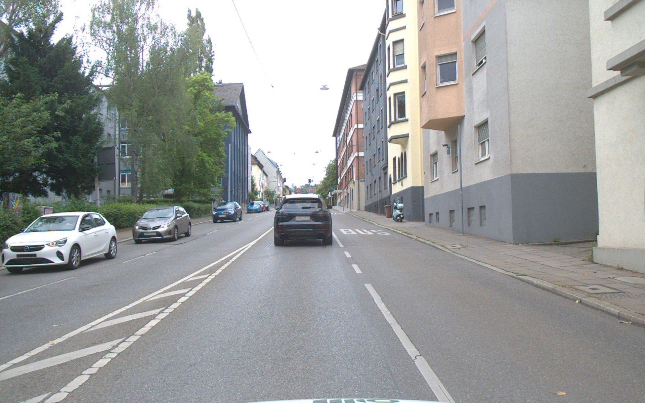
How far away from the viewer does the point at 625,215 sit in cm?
1114

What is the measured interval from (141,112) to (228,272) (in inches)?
1189

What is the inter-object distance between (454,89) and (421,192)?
40.9 feet

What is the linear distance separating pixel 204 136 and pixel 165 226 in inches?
1231

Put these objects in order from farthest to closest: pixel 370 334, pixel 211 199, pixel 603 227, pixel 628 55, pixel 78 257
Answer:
pixel 211 199 → pixel 78 257 → pixel 603 227 → pixel 628 55 → pixel 370 334

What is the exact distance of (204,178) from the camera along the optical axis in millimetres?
53269

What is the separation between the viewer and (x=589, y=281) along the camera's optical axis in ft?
32.4

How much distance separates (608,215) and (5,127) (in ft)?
78.8

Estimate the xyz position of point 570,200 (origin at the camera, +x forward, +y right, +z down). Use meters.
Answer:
(16.97, 7.59, 0.06)

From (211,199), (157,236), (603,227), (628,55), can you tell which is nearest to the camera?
(628,55)

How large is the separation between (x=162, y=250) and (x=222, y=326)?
521 inches

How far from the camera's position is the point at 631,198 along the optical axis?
10.9 metres

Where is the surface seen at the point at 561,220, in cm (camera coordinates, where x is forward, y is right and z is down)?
(1697, 733, 65)

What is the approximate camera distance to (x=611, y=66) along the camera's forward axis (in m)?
9.95

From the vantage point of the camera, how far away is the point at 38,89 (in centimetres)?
2458

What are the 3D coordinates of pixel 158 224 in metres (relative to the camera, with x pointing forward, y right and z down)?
(22.96, -7.19, 1.06)

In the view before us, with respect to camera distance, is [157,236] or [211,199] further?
[211,199]

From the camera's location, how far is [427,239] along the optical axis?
66.6 feet

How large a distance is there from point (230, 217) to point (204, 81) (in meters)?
15.2

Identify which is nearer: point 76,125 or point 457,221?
point 457,221

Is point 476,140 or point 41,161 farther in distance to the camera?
point 41,161

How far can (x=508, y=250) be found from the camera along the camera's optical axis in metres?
15.7

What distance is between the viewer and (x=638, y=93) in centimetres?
1061
